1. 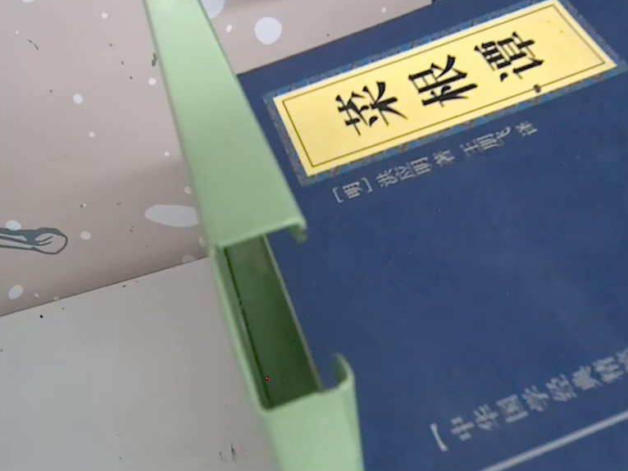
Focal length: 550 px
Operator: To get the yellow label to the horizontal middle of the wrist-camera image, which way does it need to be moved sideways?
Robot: left
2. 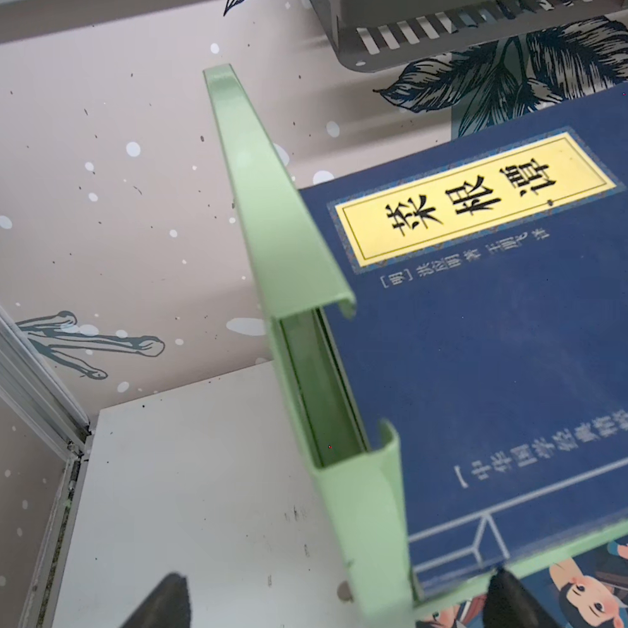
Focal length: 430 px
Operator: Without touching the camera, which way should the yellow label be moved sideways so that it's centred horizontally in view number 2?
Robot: left
